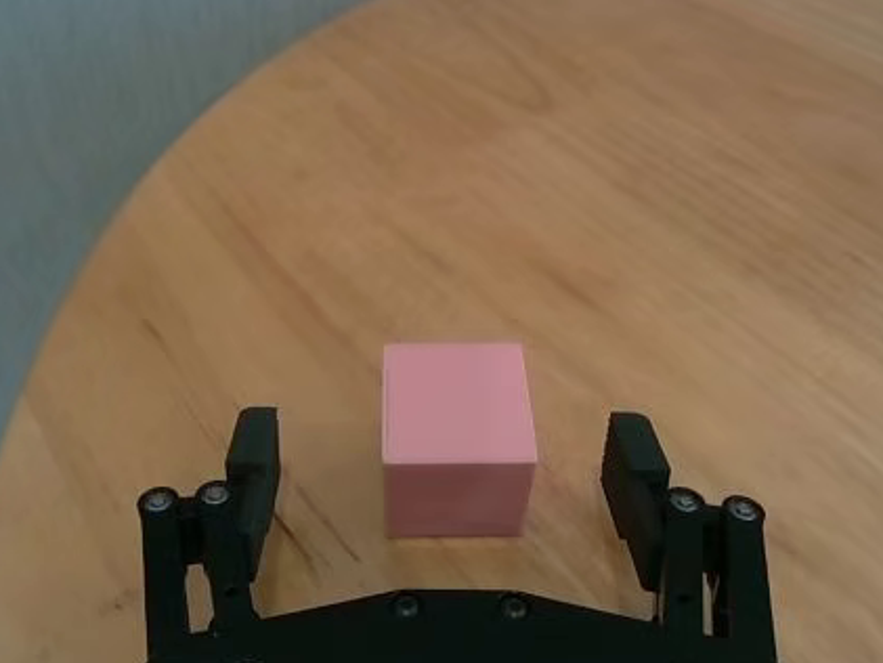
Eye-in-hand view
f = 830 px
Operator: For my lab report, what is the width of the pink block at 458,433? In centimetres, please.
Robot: ~3.0 centimetres
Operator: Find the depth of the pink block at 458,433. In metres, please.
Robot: ~0.163 metres
